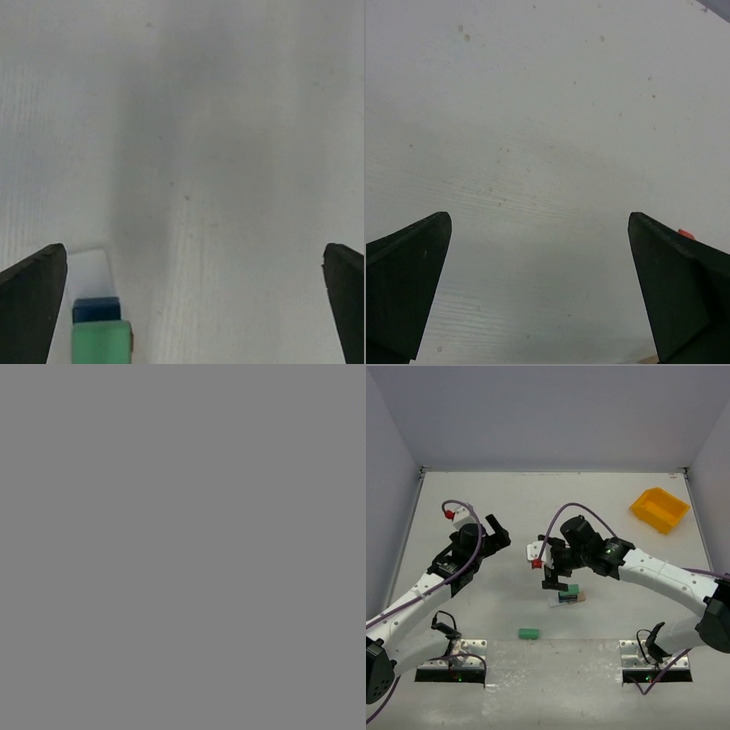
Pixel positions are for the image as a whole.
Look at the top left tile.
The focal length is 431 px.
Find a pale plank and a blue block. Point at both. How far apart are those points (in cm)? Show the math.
Pale plank: at (93, 263), depth ≈ 29.8 cm
Blue block: at (97, 307), depth ≈ 26.7 cm
Offset in the image plane ≈ 2.5 cm
Depth offset = 29.8 - 26.7 = 3.1 cm
Straight-line distance = √(offset in the image plane² + depth offset²) = √(2.5² + 3.1²) = 4.0 cm
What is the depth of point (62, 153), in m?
0.30
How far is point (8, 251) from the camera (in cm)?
29.0
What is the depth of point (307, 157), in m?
0.34
